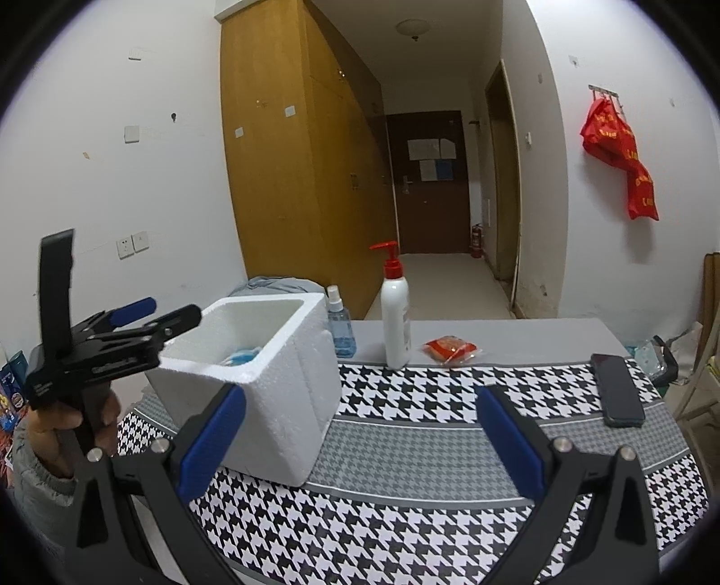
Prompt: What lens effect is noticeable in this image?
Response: Wide-angle distortion with dark corners

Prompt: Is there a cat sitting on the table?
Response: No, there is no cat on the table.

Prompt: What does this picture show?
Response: A room with a patterned table holding a white foam box, two bottles, a red packet and a dark phone-like object, while a hand on the left holds a black gripper and another gripper's jaws show at the bottom.

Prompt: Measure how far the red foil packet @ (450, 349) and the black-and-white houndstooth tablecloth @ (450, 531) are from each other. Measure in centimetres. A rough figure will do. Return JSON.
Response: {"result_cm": 29}

